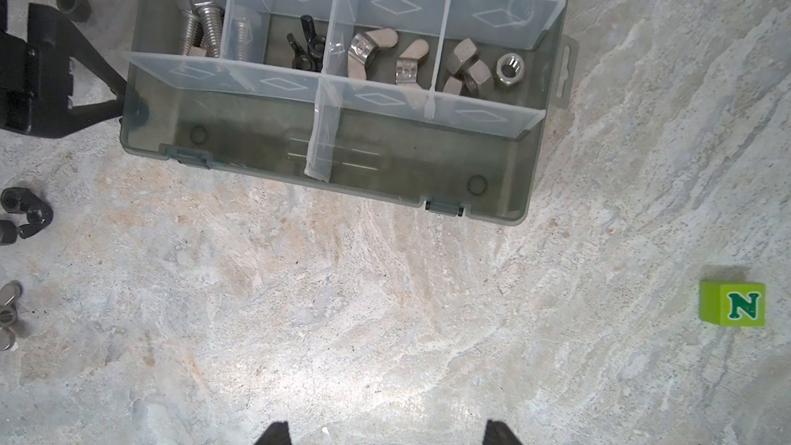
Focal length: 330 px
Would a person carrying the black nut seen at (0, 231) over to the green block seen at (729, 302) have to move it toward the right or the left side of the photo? Right.
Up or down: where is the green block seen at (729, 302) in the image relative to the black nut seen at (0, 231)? Down.
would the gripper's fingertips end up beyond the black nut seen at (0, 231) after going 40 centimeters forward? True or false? True.
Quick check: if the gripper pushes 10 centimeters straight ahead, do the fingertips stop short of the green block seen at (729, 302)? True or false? True.
